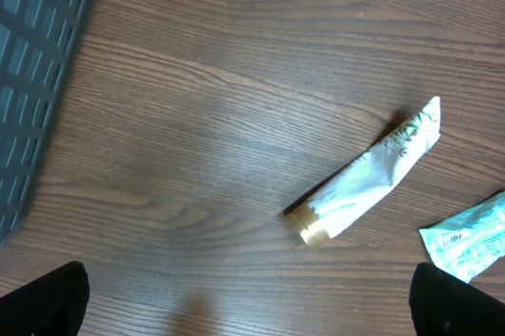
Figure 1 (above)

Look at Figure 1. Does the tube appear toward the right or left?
right

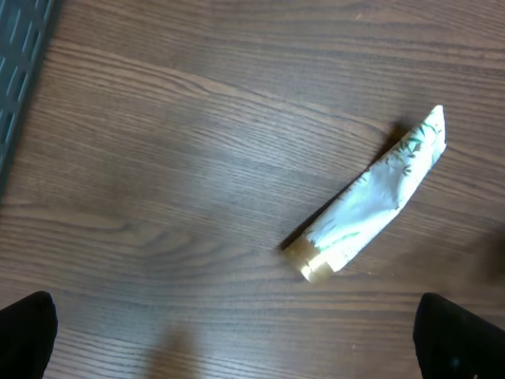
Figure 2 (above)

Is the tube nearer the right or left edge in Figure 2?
right

